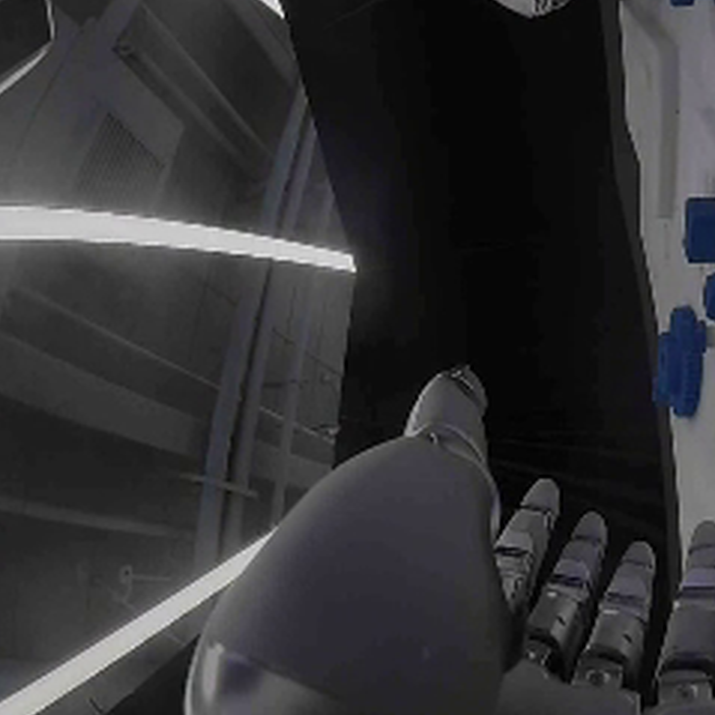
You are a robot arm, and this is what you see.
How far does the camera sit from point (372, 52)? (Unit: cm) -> About 135.8 cm
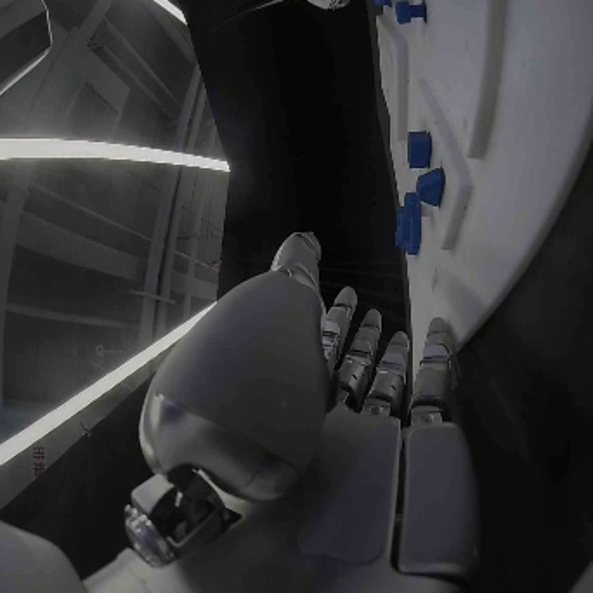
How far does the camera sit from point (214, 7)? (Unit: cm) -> About 90.4 cm
